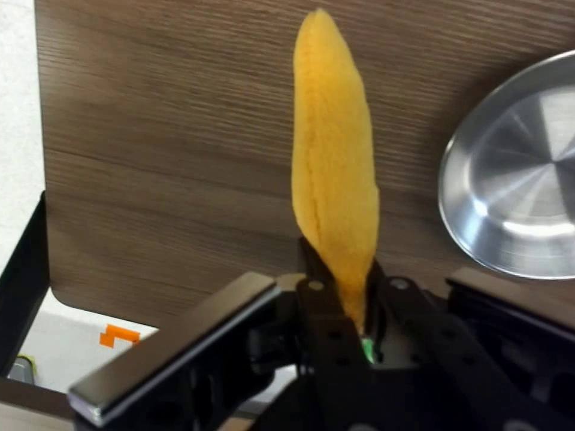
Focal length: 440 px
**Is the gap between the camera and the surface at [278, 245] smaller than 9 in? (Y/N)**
N.

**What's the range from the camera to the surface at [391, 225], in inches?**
12.1 in.

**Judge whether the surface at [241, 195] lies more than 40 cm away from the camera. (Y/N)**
N.

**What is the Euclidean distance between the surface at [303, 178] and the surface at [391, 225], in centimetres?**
17.0 cm.

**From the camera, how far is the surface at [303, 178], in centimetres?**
15.3 cm.

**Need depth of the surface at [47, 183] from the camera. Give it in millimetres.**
325 mm.

